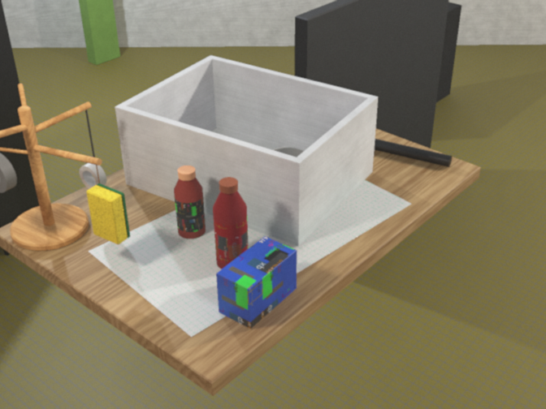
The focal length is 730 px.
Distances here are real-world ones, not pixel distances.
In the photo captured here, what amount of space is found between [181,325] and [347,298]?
53.87 inches

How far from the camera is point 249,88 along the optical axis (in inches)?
60.88

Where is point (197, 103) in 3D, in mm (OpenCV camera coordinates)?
(-161, -217, 1567)

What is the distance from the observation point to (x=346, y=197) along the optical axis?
141.1 cm

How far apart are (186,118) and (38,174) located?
15.05 inches

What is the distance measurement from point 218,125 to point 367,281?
1.058 metres

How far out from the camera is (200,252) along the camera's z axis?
1.271 meters

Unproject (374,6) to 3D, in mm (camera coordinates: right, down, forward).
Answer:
(329, -641, 2328)

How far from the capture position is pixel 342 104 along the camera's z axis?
4.714 ft

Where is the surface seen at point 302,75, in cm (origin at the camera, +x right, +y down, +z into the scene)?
(9.0, -39.1, 219.8)

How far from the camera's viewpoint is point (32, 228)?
1.316 m

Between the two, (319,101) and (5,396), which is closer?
(319,101)

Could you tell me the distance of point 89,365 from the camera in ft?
7.179

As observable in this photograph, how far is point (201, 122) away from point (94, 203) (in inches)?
19.12

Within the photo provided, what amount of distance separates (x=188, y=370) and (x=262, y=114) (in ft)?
2.222

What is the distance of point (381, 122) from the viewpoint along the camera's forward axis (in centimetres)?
263.9

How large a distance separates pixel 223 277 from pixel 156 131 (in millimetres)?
375

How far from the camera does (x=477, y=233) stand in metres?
2.723

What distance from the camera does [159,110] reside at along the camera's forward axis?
4.801 ft

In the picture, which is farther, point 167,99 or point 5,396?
point 5,396
